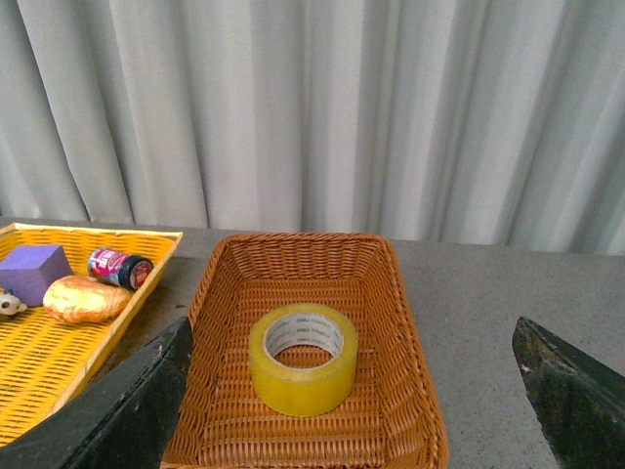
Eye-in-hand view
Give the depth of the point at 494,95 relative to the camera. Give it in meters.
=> Around 0.580 meters.
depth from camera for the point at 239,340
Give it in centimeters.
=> Approximately 46.1 centimeters.
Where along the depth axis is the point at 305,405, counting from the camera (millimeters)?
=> Depth: 362 millimeters.
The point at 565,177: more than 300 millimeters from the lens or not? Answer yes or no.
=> yes
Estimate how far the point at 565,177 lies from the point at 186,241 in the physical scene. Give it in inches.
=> They're about 25.1 inches apart.
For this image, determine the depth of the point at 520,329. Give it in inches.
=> Around 3.7 inches.
